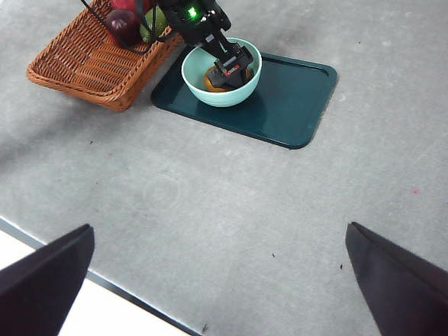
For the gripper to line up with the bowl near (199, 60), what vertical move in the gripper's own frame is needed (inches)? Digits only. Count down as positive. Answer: -0.5
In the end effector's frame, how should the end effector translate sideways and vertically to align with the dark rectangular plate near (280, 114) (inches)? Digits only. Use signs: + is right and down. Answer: 3.5, 2.4
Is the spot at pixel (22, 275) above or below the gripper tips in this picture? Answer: below
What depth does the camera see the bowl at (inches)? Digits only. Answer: 20.7
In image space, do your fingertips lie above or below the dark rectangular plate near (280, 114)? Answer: below
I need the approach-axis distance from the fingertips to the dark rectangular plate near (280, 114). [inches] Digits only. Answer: 15.2
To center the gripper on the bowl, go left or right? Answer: left
